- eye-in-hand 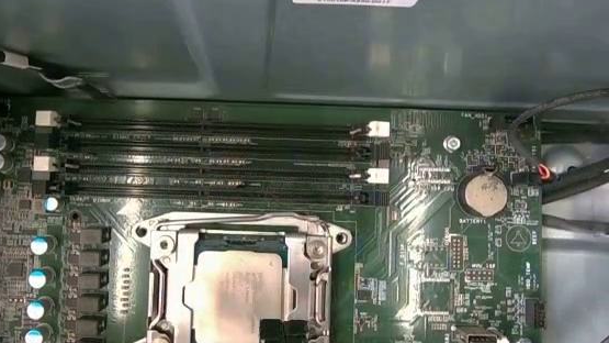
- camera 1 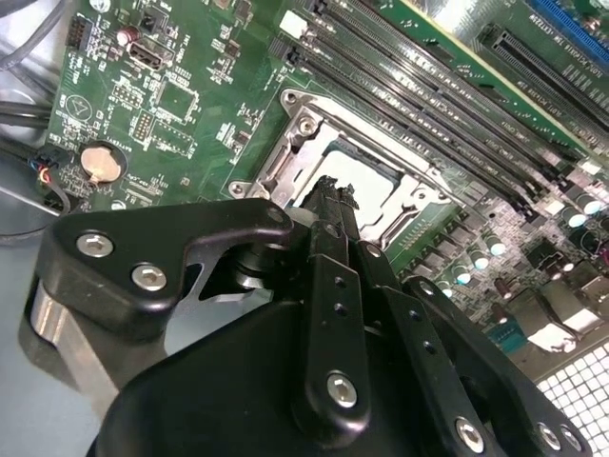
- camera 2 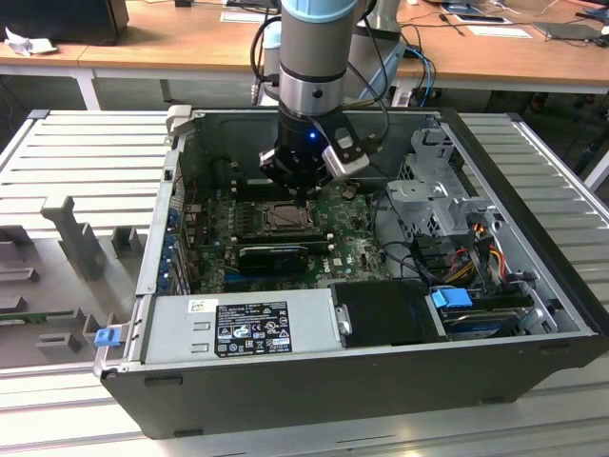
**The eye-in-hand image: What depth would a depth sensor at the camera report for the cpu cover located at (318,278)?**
around 19.8 cm

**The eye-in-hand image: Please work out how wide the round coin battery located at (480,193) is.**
around 2.3 cm

